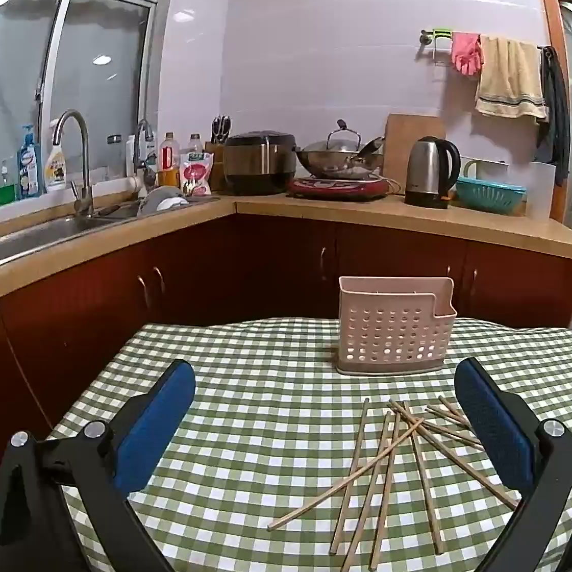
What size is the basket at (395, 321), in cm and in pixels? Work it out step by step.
Actual size ≈ 15.6 cm
Opposite edges: (396, 375), (397, 278)
Size in the image = √((397 - 396)² + (375 - 278)²) = 97 px
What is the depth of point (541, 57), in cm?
81.6
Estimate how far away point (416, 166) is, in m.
0.943
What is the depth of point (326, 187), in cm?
96.4
